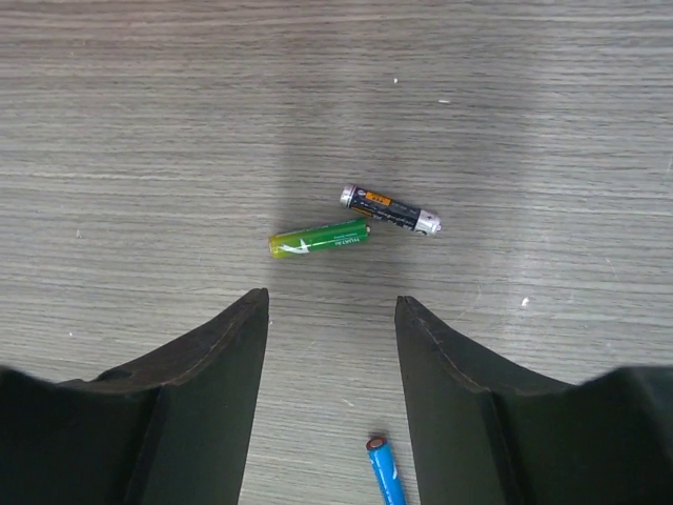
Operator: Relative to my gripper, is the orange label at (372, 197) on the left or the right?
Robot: Right.
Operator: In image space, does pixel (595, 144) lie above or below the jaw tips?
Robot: Above.
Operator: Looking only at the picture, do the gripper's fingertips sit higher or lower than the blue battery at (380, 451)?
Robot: Higher.
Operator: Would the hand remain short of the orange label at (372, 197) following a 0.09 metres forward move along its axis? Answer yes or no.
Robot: No.
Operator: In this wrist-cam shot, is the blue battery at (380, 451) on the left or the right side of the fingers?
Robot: Right.
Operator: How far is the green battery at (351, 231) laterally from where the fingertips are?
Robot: 0.008 metres to the right.
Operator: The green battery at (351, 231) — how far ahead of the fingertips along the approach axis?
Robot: 0.034 metres.
